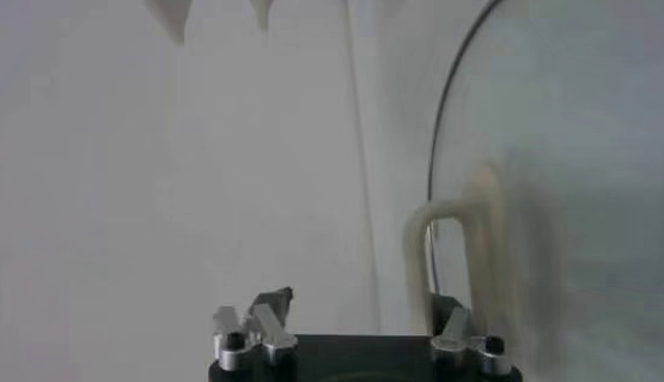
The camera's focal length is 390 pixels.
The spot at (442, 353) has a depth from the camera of 0.146 metres.
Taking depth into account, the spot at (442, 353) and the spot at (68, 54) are 0.655 metres apart.
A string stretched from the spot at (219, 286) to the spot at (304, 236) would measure 0.149 metres.
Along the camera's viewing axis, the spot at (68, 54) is 0.575 metres out.
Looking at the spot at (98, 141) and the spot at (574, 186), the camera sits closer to the spot at (574, 186).
